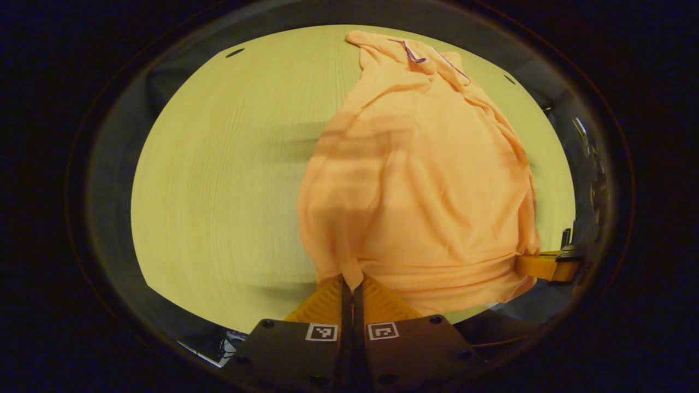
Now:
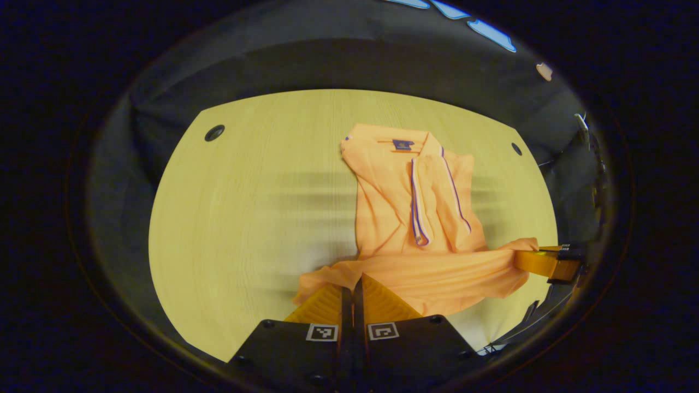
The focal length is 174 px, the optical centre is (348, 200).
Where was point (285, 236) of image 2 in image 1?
[294, 75]
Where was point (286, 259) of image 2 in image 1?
[291, 88]
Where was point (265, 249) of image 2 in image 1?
[270, 87]
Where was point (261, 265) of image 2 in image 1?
[262, 97]
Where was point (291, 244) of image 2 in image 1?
[299, 79]
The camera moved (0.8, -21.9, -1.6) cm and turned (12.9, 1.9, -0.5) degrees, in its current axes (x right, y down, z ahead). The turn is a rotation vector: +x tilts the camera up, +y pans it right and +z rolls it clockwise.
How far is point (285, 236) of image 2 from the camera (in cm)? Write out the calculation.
In image 1: (294, 75)
Lens distortion: too large to triangulate
Depth ≈ 23.7 cm
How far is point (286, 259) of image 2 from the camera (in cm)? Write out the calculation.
In image 1: (291, 88)
Lens distortion: too large to triangulate
Depth ≈ 22.1 cm
